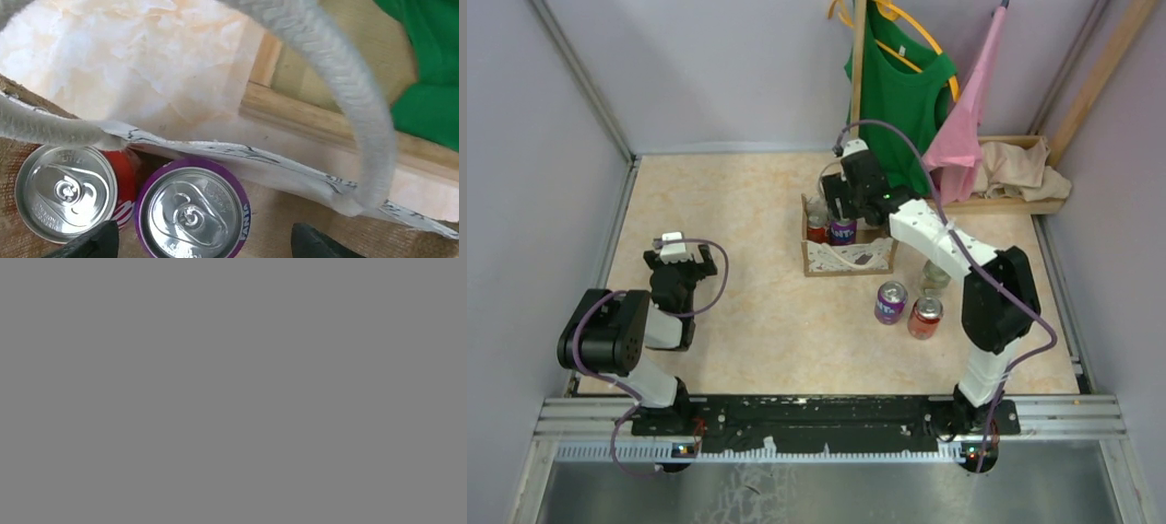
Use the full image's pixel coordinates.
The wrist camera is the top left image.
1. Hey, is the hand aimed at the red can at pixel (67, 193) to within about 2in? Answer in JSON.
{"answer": false}
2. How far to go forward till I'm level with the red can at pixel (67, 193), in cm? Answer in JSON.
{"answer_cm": 3.1}
